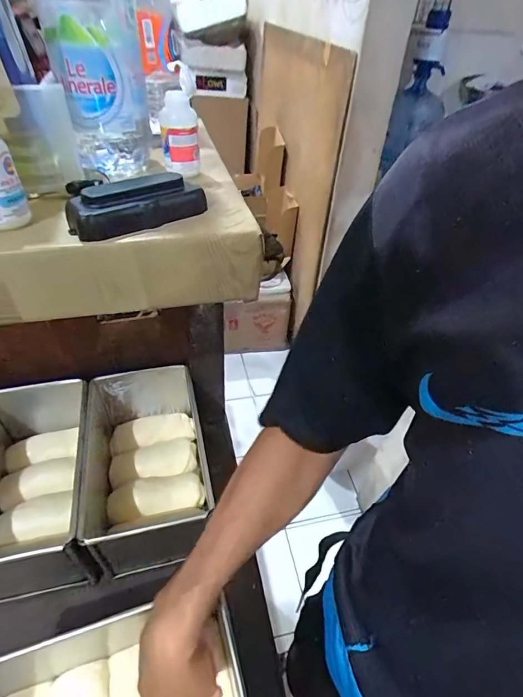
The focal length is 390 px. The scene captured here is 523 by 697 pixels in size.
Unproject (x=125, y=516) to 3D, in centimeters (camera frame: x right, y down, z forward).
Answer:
(-19.4, 24.0, 56.1)

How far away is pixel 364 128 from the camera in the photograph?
3.825ft

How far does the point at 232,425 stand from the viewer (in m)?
1.584

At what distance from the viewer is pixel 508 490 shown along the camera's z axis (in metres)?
0.320

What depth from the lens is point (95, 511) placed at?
550 millimetres

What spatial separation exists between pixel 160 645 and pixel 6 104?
468 mm

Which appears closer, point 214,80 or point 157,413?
point 157,413

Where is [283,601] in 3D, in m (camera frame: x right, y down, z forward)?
(0.062, 0.718, 1.117)

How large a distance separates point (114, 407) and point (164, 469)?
0.133 m

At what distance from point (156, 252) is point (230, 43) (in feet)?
6.290

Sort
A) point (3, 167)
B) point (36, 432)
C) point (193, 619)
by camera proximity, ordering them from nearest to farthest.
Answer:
1. point (3, 167)
2. point (193, 619)
3. point (36, 432)

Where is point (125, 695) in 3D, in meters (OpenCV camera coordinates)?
(-0.147, 0.373, 0.424)

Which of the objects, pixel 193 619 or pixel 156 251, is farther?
pixel 193 619

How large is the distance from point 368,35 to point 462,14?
0.612 m

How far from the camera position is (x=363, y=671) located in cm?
36.0

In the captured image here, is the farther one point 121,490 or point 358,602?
point 121,490

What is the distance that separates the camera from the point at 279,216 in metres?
1.618

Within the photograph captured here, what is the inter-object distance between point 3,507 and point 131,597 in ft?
0.754

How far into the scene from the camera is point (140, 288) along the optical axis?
0.323m

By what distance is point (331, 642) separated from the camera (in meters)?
0.448

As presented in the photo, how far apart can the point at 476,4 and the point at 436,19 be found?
0.588 feet

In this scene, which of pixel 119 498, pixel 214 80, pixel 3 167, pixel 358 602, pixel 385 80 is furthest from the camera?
pixel 214 80

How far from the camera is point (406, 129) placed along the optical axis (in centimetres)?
158.9
